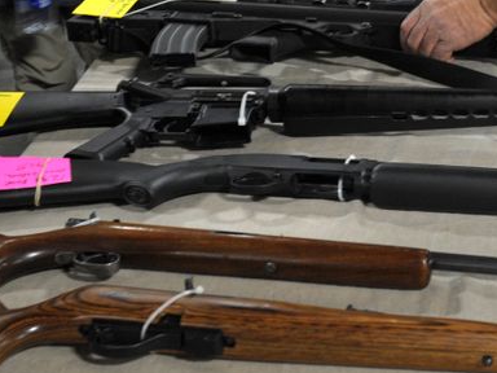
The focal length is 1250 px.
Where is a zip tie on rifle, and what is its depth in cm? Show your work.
Pixel: (167, 306)
Endpoints: (140, 336), (201, 286)
Span in pixels = √((201 − 140)² + (336 − 286)²) = 79 px
Real span ≈ 7.2 cm
Depth = focal length × real span / span in pixels = 1250 × 7.2 / 79 = 113.9 cm
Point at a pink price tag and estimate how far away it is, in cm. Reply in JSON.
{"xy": [26, 172], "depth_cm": 132.6}
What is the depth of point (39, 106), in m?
1.452
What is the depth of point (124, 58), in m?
1.654
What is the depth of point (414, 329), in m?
1.097
